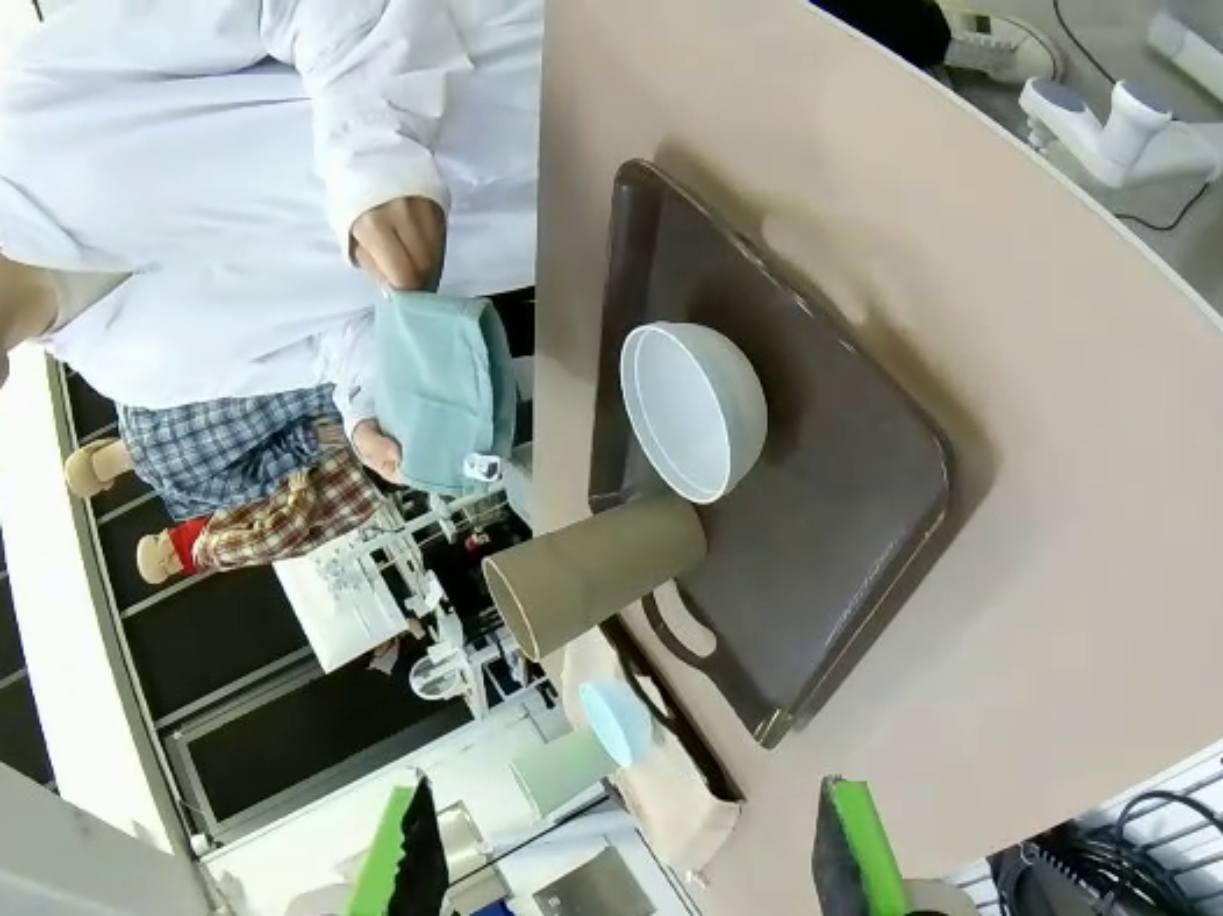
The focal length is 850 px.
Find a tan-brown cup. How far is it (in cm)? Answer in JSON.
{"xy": [587, 580], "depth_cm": 60.5}
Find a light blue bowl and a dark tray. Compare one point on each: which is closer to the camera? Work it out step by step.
Light blue bowl: pixel (610, 719), depth ≈ 95.0 cm
Dark tray: pixel (861, 524), depth ≈ 47.4 cm
Compare the depths: 47.4 < 95.0
Answer: dark tray
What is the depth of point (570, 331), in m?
0.716
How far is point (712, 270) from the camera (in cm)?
48.7
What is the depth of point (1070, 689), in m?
0.380
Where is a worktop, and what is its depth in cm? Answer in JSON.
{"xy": [1093, 445], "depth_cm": 31.0}
